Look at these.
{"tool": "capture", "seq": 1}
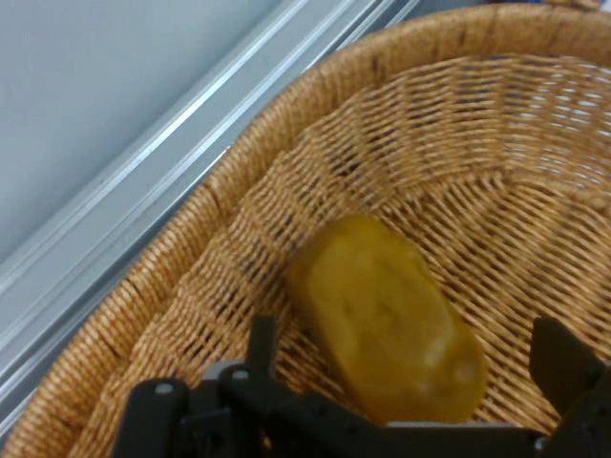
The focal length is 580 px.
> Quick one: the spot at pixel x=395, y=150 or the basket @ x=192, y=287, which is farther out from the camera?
the spot at pixel x=395, y=150
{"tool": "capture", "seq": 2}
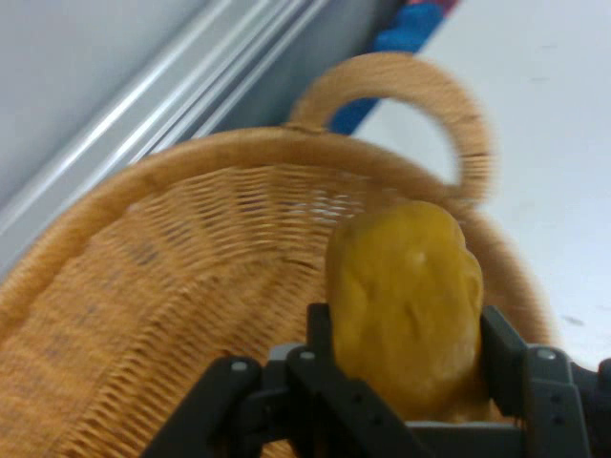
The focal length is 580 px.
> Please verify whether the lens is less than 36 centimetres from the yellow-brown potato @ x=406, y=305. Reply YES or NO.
YES
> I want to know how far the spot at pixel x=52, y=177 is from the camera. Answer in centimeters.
43.2 centimetres
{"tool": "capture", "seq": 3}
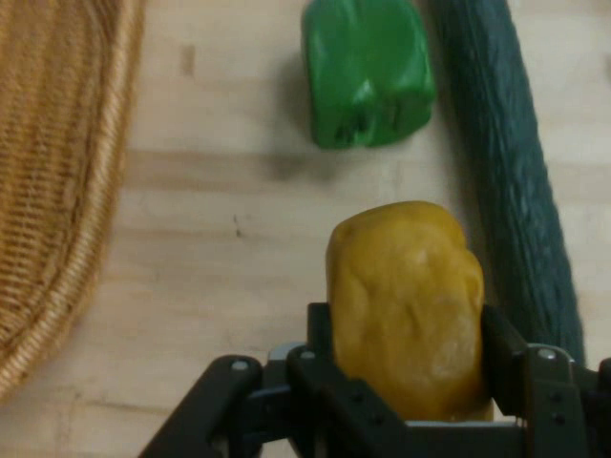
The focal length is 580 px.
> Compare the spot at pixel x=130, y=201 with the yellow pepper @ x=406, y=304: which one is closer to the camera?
the yellow pepper @ x=406, y=304
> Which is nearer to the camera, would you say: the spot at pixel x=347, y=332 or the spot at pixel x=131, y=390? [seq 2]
the spot at pixel x=347, y=332
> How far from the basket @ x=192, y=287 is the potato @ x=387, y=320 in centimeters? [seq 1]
7.8 centimetres
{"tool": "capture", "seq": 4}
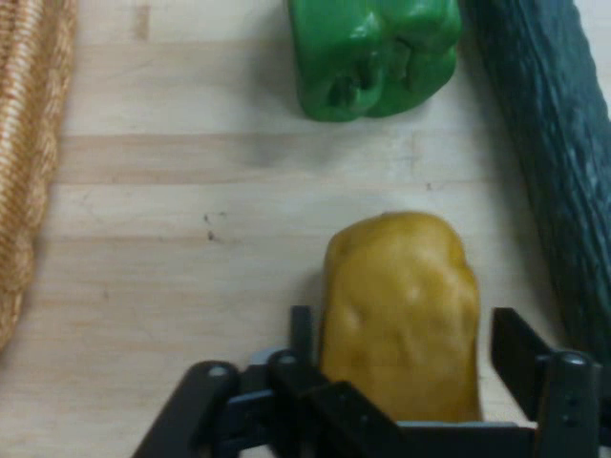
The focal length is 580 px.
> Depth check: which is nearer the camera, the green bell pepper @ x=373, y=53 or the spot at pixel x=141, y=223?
the green bell pepper @ x=373, y=53
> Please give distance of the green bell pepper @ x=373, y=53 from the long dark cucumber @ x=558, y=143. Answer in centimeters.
7.2 centimetres
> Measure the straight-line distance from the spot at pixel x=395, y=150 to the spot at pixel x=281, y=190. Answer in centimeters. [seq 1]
6.6 centimetres
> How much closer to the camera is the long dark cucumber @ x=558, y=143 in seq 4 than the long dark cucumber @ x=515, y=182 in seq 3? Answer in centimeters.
7.1 centimetres
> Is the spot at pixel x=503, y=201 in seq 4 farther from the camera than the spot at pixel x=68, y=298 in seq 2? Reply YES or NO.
NO
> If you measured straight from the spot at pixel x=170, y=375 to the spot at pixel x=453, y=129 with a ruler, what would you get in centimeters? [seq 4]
15.5 centimetres
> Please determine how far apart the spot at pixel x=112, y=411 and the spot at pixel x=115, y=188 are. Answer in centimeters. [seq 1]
17.2 centimetres
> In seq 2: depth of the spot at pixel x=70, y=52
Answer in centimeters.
42.5 centimetres
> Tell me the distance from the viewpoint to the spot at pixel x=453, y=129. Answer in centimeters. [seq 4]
24.7 centimetres
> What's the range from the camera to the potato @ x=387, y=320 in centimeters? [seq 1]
21.9 centimetres
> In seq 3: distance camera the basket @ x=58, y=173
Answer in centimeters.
32.0 centimetres
